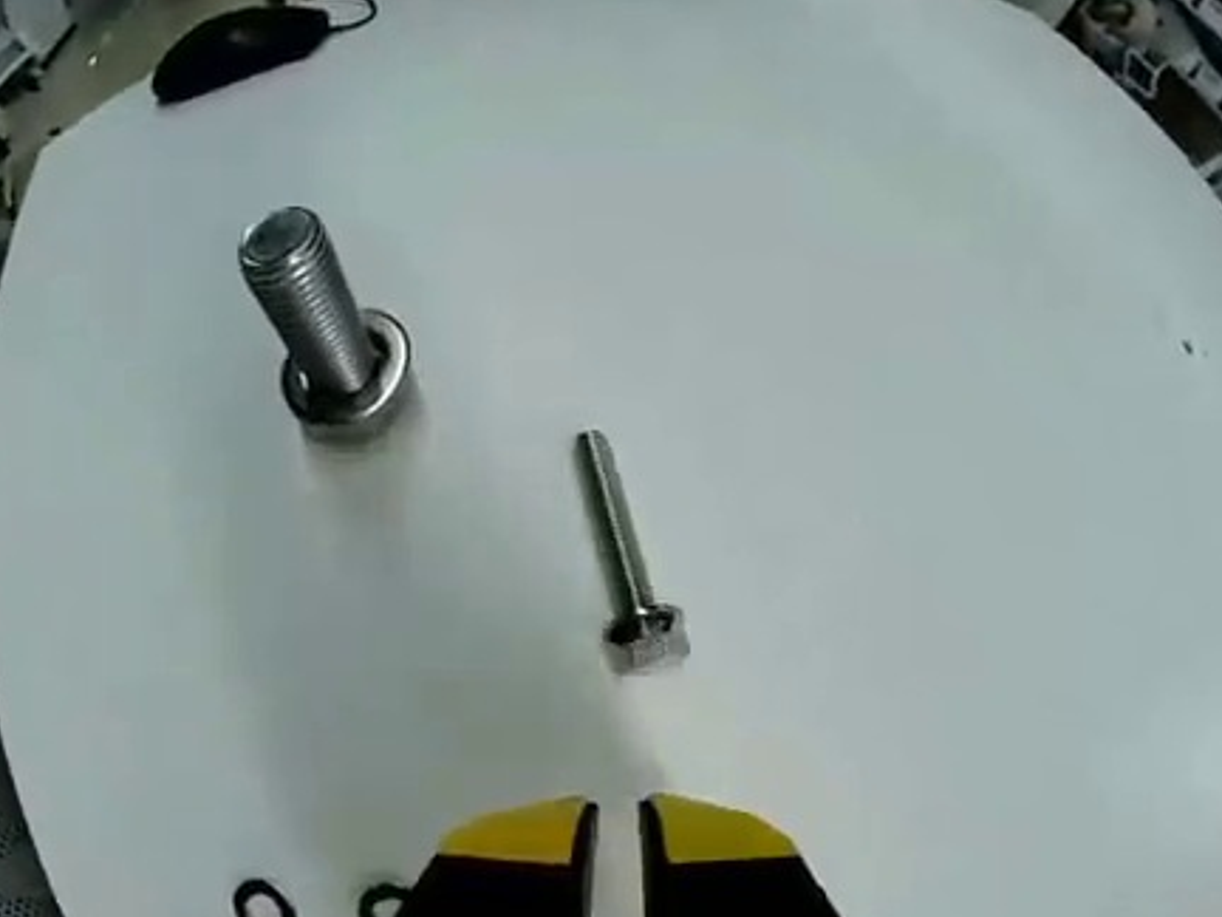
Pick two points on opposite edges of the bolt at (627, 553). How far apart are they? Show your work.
Physical size ≈ 6.1 cm
Edges: (601, 434), (653, 666)
Apparent size = √((653 - 601)² + (666 - 434)²) = 238 px
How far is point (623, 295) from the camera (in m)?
0.174
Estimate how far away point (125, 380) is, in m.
0.155
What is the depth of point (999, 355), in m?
0.183
